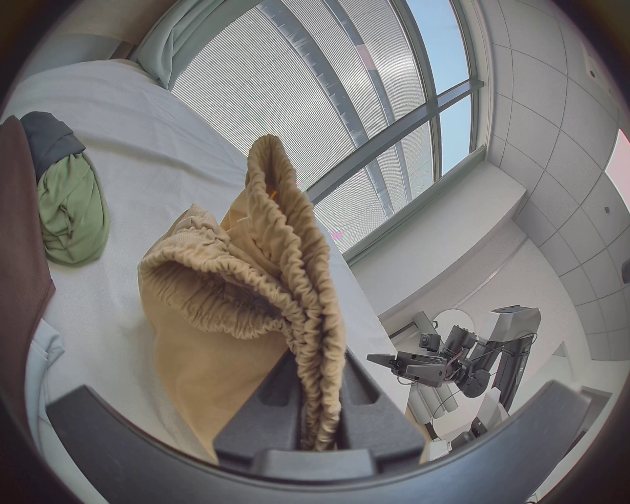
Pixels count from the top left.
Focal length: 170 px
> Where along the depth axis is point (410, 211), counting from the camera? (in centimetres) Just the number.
187.7
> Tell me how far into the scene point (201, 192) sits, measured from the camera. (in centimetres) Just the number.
33.7
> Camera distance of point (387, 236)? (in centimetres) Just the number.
206.4
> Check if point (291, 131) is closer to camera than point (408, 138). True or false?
true
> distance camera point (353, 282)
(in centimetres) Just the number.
114.2
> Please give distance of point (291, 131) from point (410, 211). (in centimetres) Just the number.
161.9
